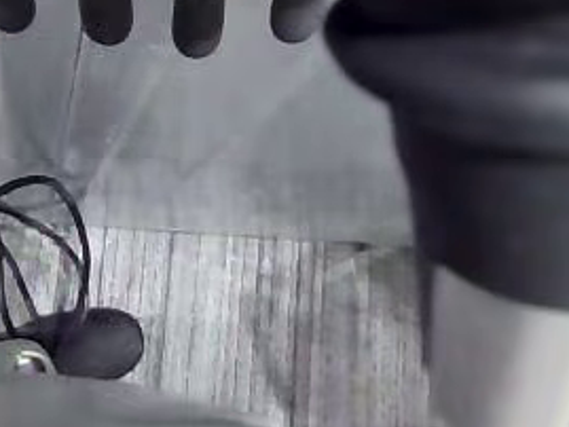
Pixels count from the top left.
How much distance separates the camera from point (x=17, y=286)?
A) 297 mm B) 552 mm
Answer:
B
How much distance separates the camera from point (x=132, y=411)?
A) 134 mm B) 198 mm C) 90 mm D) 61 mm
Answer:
B
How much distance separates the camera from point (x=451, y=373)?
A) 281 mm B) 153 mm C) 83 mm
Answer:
C
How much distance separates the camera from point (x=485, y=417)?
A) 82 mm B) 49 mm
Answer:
A
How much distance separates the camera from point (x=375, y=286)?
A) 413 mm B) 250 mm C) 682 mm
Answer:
C
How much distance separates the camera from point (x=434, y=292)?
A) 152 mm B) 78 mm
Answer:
B
